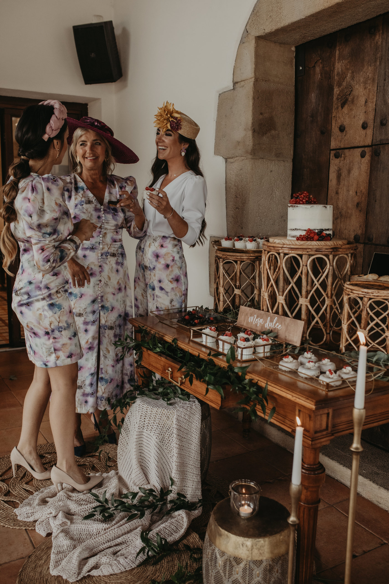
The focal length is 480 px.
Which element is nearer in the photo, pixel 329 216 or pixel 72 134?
pixel 329 216

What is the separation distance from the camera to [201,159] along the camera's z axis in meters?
3.16

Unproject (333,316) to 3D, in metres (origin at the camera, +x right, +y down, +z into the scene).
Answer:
(0.75, 0.13, 2.57)

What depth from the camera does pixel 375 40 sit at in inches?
86.9

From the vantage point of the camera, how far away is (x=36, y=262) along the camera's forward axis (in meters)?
1.88

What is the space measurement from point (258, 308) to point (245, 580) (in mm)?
1365

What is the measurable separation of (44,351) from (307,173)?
66.9 inches

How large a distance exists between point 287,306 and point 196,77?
74.8 inches

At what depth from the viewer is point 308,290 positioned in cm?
193

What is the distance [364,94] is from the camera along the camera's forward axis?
2.28 m

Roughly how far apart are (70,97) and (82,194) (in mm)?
2179

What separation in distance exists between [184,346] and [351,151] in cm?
133

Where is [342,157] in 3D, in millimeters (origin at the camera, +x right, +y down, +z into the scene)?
(755, -683, 2432)

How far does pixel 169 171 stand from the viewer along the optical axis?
257cm

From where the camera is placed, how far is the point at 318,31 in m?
2.41

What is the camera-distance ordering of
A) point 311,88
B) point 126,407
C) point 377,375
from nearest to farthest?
point 377,375, point 126,407, point 311,88

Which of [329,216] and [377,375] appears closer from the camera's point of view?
[377,375]

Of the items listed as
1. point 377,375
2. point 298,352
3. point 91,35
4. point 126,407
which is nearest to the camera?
point 377,375

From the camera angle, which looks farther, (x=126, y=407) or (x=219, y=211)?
(x=219, y=211)

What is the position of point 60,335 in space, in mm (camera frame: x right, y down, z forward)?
(-562, 182, 2002)

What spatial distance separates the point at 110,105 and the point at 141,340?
2.92m

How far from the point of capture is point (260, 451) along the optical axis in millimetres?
2461

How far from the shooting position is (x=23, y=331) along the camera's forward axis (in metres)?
4.51
